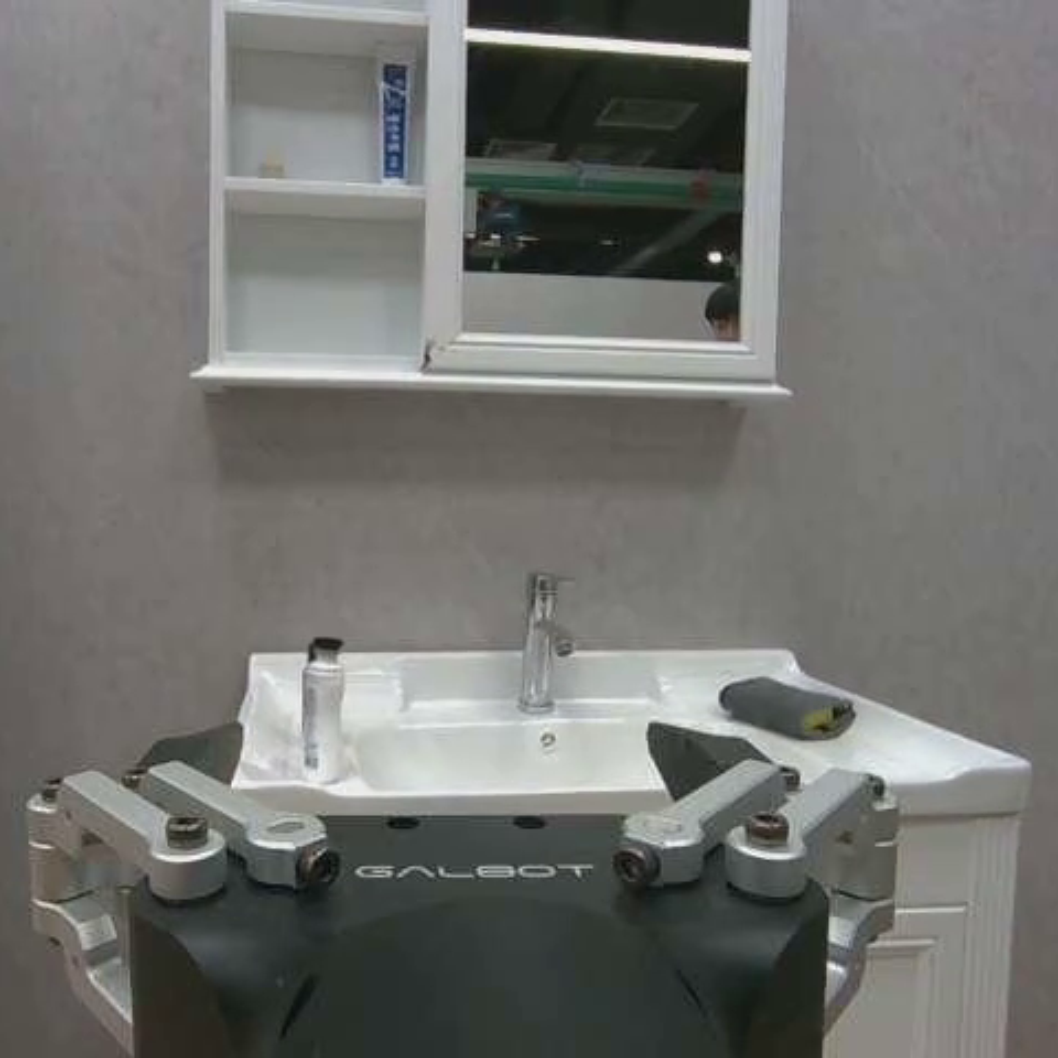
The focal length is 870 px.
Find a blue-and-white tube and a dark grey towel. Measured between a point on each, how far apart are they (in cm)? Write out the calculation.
Blue-and-white tube: at (391, 120), depth ≈ 117.1 cm
Dark grey towel: at (785, 708), depth ≈ 110.6 cm
Gap across the image ≈ 93.4 cm
Depth gap = 117.1 − 110.6 = 6.5 cm
Straight-line distance = √(gap across the image² + depth gap²) = √(93.4² + 6.5²) = 93.6 cm
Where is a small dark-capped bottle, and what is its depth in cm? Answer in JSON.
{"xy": [325, 713], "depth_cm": 90.2}
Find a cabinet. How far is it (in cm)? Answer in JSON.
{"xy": [325, 287], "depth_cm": 122.2}
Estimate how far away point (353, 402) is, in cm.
123.9
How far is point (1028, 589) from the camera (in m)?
1.360
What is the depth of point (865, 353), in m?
1.308
